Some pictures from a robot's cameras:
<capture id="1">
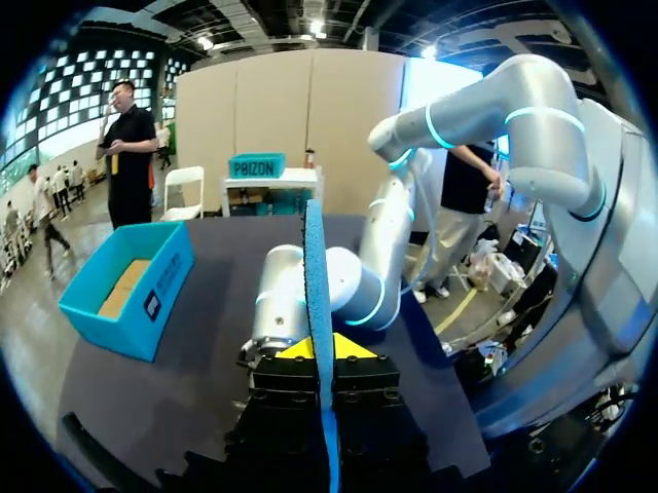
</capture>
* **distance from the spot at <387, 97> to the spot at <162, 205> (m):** 3.48
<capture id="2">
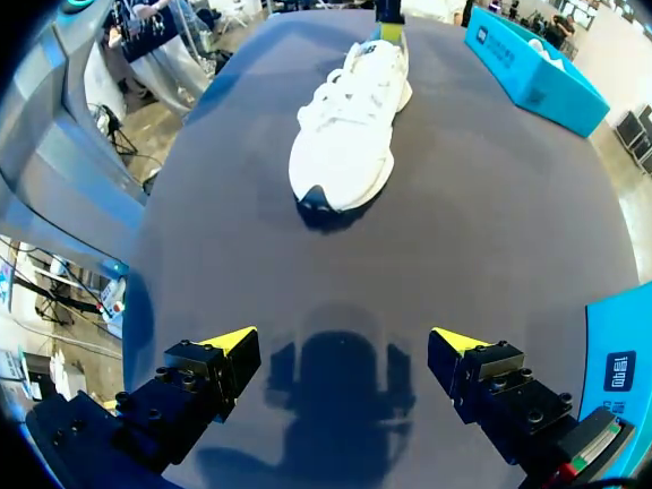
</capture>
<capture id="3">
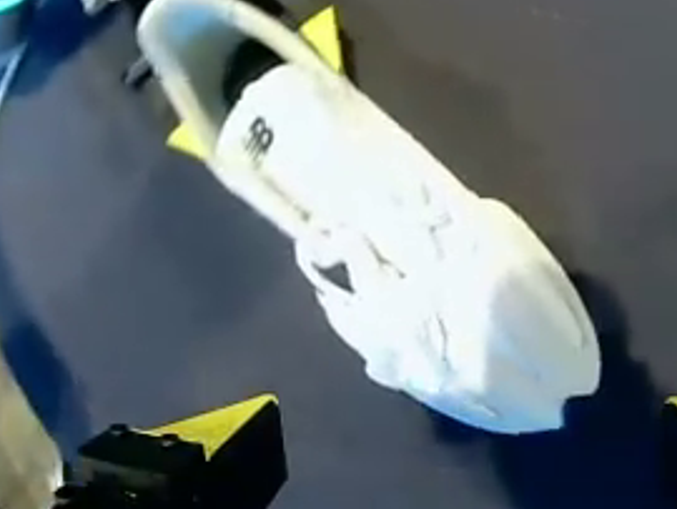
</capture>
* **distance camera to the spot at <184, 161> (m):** 0.36
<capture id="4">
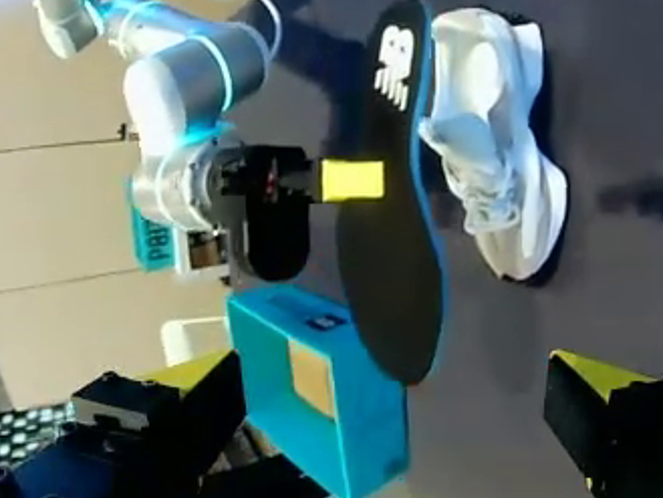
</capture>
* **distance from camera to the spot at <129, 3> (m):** 0.53
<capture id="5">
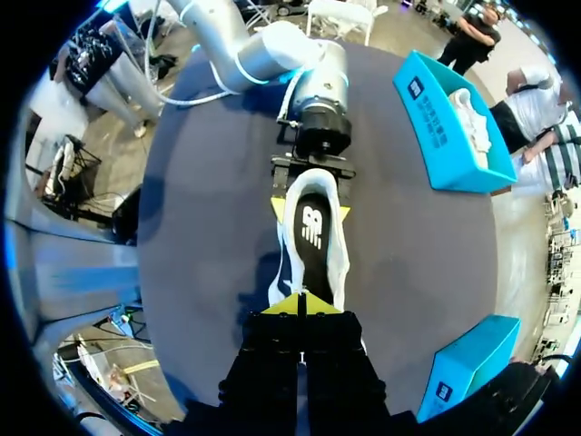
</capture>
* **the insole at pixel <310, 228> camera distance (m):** 0.25
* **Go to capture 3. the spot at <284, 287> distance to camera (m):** 0.33
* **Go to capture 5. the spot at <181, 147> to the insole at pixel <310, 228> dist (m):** 0.32
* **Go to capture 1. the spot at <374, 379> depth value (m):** 0.07
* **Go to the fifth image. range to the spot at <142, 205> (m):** 0.29
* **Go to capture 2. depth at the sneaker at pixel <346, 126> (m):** 0.20
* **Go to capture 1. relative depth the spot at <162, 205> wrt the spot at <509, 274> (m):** 1.19
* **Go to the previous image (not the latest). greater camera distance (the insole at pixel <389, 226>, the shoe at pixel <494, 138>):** shoe
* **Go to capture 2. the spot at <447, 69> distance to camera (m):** 0.35
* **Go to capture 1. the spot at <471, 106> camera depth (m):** 0.22
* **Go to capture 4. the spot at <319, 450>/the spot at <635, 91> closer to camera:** spot at <635, 91>
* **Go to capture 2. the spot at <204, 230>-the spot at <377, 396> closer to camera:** spot at <377, 396>
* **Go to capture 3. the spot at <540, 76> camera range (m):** 0.28
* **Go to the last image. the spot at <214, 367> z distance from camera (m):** 0.26
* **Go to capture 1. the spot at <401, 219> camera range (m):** 0.40
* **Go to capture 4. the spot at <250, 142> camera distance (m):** 0.95
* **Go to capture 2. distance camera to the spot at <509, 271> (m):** 0.21
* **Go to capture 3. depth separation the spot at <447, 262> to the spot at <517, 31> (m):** 0.09
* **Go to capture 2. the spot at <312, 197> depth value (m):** 0.20
